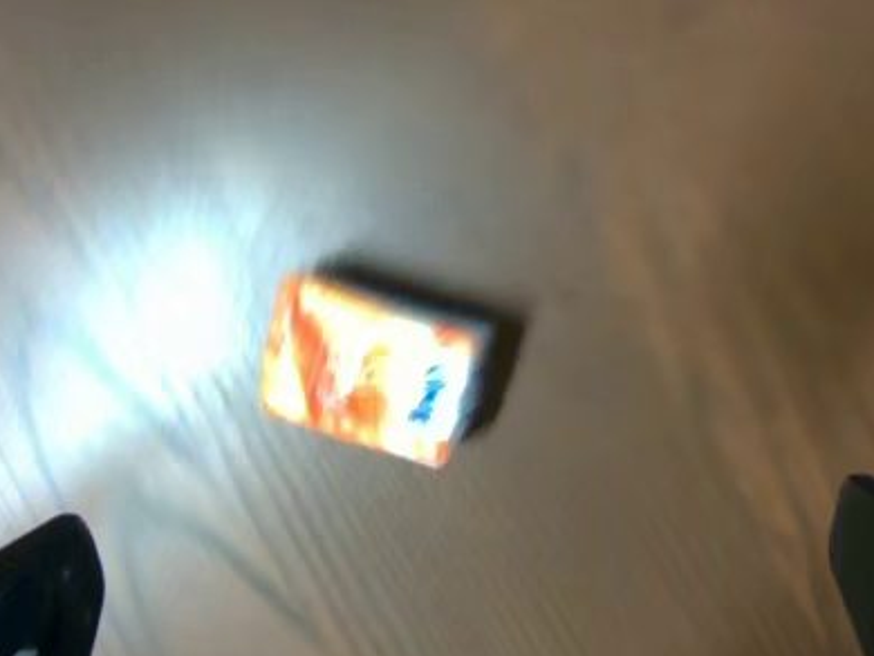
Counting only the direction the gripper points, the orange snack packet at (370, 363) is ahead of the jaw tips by 14.9 cm.
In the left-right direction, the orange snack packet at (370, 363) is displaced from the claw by 2.6 cm left.
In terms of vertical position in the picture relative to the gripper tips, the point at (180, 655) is further down.
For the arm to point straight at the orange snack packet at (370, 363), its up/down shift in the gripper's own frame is 5.8 cm down.
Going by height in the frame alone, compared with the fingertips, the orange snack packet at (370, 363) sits higher.
